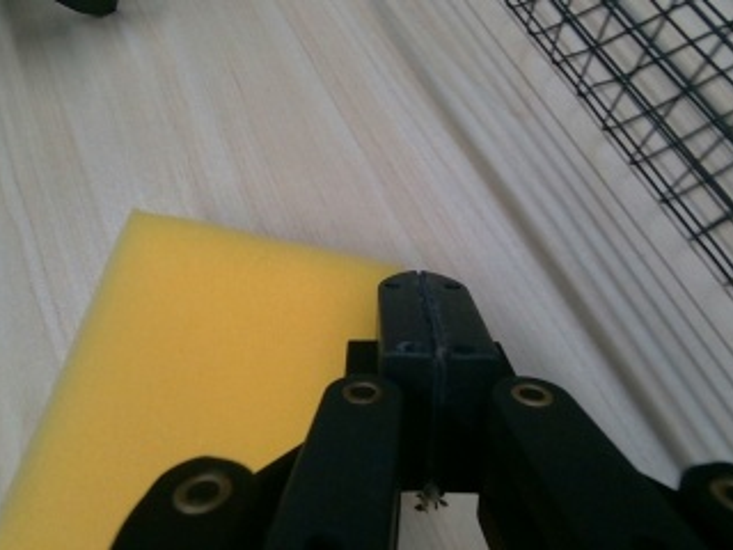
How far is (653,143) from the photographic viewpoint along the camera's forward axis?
0.141 m

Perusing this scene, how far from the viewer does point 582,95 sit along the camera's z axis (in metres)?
0.149

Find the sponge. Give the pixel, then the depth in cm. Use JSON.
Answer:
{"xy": [182, 379], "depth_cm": 13.0}

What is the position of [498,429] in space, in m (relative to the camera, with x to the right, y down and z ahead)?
(0.018, 0.021, 0.068)

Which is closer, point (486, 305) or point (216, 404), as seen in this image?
point (216, 404)

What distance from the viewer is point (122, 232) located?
0.506ft

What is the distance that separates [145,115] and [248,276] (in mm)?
74

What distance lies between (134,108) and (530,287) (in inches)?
5.57

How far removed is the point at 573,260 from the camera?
0.134 meters

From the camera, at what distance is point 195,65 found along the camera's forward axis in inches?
6.74

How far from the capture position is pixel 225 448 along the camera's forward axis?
103 mm

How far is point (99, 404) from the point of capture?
13.2 centimetres

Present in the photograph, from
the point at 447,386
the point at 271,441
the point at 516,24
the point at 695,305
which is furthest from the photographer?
the point at 516,24

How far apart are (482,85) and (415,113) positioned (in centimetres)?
2.2

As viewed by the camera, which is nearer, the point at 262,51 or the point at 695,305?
the point at 695,305

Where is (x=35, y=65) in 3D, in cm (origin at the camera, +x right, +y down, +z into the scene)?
(-12.1, -7.7, 18.1)

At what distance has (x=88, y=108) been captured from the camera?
17.2 centimetres

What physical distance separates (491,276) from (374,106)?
0.214ft
